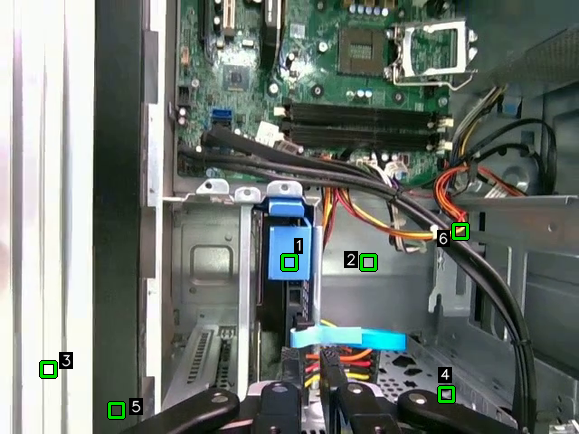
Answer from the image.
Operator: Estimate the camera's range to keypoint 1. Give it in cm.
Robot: The camera is 17.6 centimetres from keypoint 1.
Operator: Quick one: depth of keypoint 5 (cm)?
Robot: Looks like 15.2 centimetres.
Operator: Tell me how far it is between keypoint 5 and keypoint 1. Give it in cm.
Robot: roughly 10.0 centimetres
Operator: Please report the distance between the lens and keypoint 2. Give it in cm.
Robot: Looks like 34.8 centimetres.
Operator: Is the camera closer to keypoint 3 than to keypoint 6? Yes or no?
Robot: No
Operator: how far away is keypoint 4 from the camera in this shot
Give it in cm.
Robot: About 24.9 centimetres from the camera.
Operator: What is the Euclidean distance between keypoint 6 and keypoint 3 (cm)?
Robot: It comes to 35.8 centimetres.
